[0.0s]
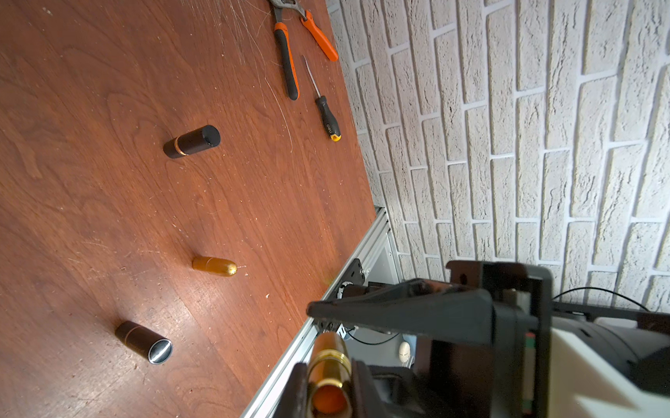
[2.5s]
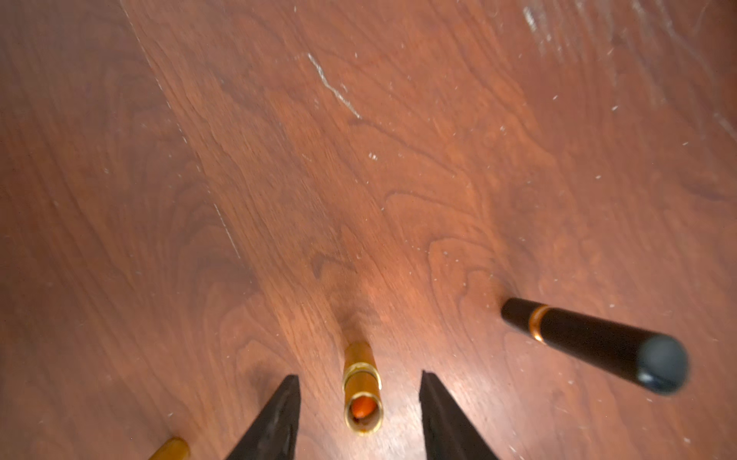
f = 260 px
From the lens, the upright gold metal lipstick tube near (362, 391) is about 112 mm away.
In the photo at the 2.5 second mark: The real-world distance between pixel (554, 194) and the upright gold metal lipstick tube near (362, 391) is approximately 171 mm.
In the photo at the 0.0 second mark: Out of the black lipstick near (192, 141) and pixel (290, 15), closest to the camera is the black lipstick near (192, 141).
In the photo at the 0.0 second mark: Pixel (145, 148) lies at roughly 283 mm from the camera.
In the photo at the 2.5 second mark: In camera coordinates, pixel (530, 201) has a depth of 174 mm.
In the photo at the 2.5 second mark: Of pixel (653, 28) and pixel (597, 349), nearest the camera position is pixel (597, 349).
